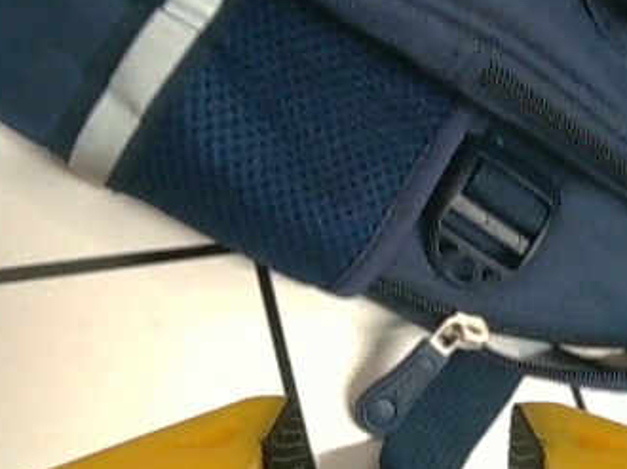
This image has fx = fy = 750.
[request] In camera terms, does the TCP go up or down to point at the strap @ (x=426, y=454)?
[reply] down
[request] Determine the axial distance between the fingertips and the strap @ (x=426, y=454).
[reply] approx. 8.3 centimetres
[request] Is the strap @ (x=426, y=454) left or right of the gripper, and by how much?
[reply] right: 0.7 centimetres
